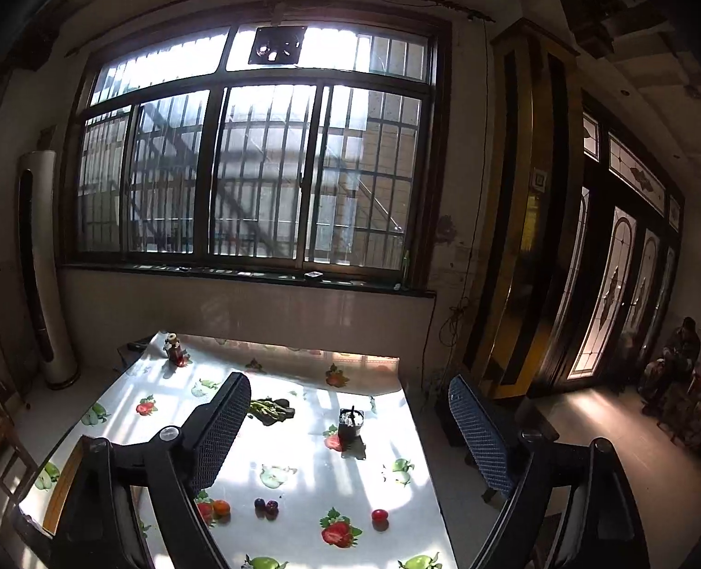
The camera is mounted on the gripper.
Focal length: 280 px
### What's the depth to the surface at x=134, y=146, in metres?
The surface at x=134, y=146 sits about 1.277 metres away.

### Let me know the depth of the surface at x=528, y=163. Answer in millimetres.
That's 1042 millimetres.

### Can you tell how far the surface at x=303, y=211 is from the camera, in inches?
Maybe 58.8 inches.

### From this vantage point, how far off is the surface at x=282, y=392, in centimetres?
Its depth is about 76.1 centimetres.

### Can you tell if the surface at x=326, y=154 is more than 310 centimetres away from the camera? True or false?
false

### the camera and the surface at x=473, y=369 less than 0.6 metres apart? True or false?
false

